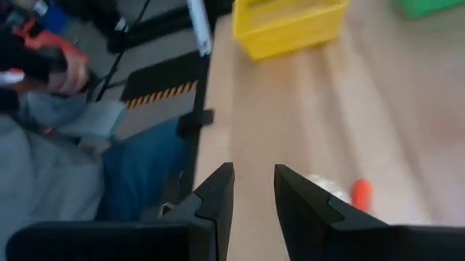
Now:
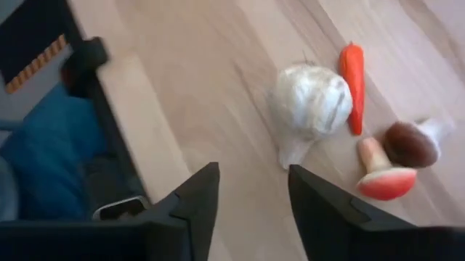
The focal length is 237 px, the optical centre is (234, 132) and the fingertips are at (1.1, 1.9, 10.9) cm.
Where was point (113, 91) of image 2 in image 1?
[204, 143]
